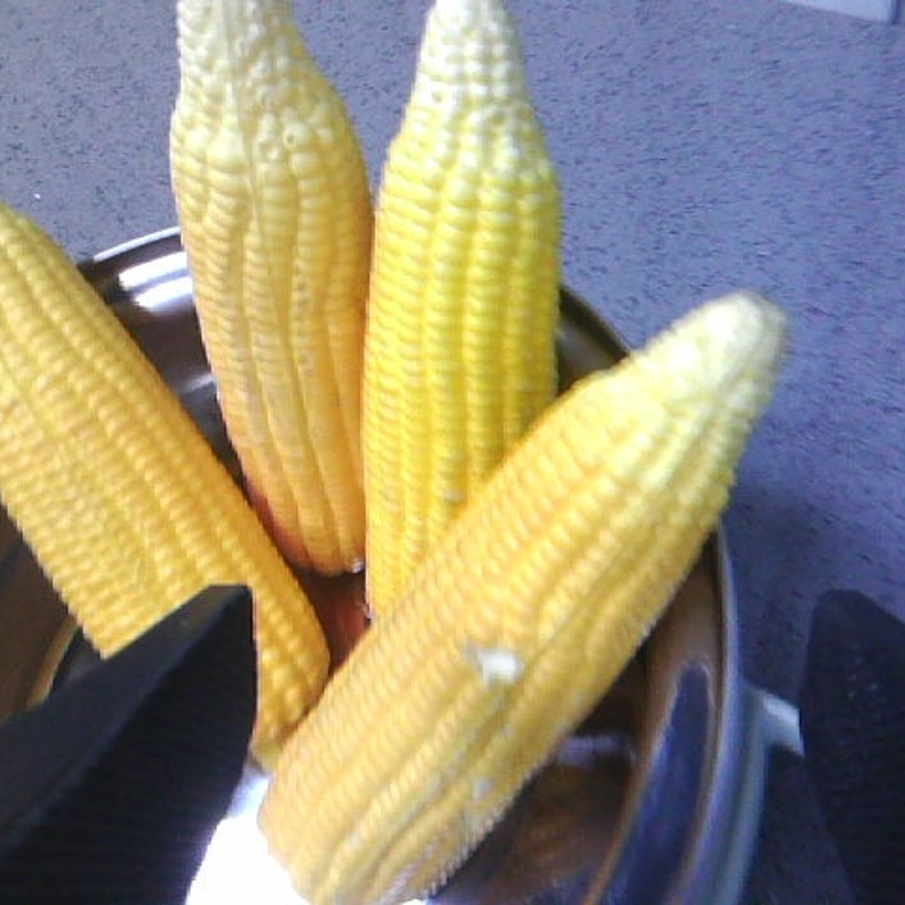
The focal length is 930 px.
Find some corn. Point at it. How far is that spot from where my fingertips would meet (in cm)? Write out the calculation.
Where the fingertips would meet: pixel (542, 654), depth ≈ 12.0 cm
Corn: pixel (528, 608), depth ≈ 18.7 cm
Ahead = object depth − fingertip depth = 18.7 − 12.0 = 6.7 cm
Right of the fingertips ≈ -0.3 cm
Down from the fingertips ≈ 0.7 cm
Total distance = √(ahead² + right² + down²) = √(6.7² + (-0.3)² + 0.7²) = 6.7 cm
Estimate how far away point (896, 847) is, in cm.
8.7
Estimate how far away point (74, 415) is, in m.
0.235
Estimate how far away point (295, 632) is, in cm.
25.6
